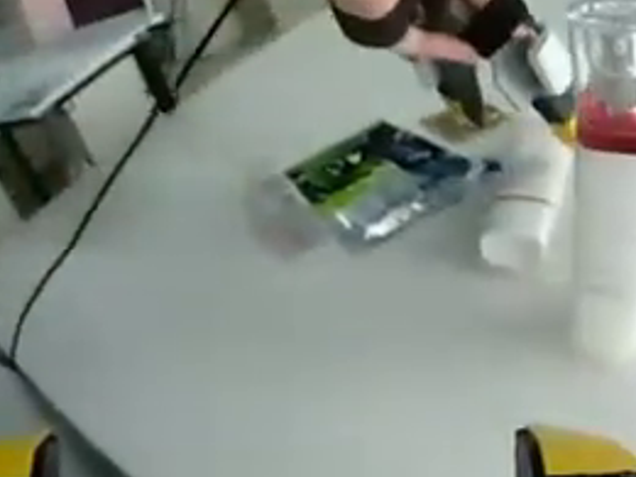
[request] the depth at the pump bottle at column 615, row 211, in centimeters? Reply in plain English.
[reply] From the viewpoint of this photo, the pump bottle at column 615, row 211 is 17.5 cm away.
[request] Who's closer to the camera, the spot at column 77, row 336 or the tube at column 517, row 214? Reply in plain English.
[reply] For the spot at column 77, row 336 versus the tube at column 517, row 214, closer to the camera is the tube at column 517, row 214.
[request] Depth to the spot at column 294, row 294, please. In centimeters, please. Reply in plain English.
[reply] The range from the camera to the spot at column 294, row 294 is 34.0 cm.
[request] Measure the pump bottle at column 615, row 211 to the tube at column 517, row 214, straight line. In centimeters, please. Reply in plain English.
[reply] Going straight from the pump bottle at column 615, row 211 to the tube at column 517, row 214 covers 11.7 cm.
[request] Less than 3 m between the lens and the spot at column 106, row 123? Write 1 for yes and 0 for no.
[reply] 1
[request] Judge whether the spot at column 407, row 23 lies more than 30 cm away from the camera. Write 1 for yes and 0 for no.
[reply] 0
